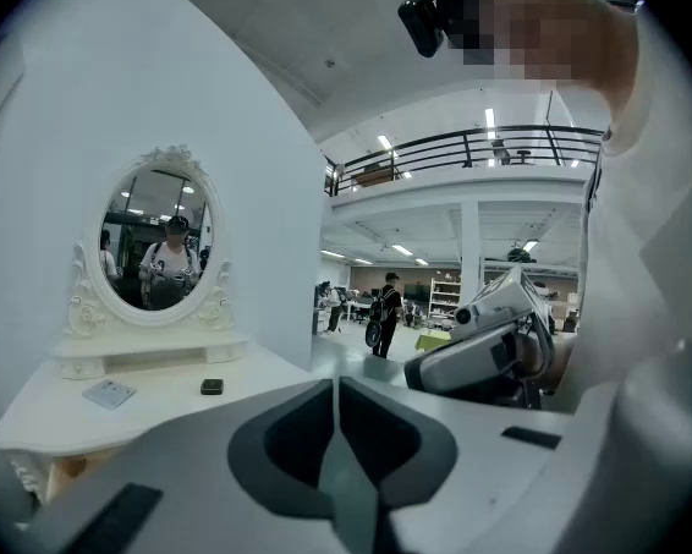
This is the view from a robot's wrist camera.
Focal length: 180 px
Is the surface at x=358, y=217 farther from the camera than the surface at x=300, y=338, or is it the other way around?
surface at x=358, y=217
Give the depth of the surface at x=396, y=148 relative to the camera. Report lengths in meters.
3.01
What's the depth of the surface at x=356, y=226 in this frame? Report lengths in meters.
4.09
Measure the surface at x=179, y=239 to the surface at x=356, y=226, straight line. Report lengths in meters.
3.75
In this picture, how far from the camera is the surface at x=228, y=146? Report lengths in meters.
0.67
Depth-wise, the surface at x=443, y=196 or the surface at x=179, y=239: which comes first?
surface at x=179, y=239
